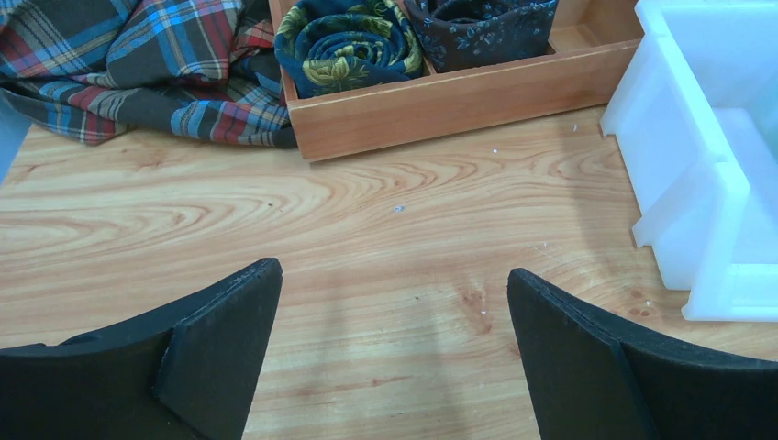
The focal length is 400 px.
> Name the object, the wooden divider tray located at 355,121 or the white bin located at 690,118, that is farther from the gripper's fingertips.
the white bin
> The plaid cloth located at 117,64 is fixed in place; which horizontal direction should the wooden divider tray located at 355,121 be shifted to reach it?
left
> Against the white bin located at 690,118, is the plaid cloth located at 117,64 nearer to or farther from the camera? Reply closer or farther.
farther
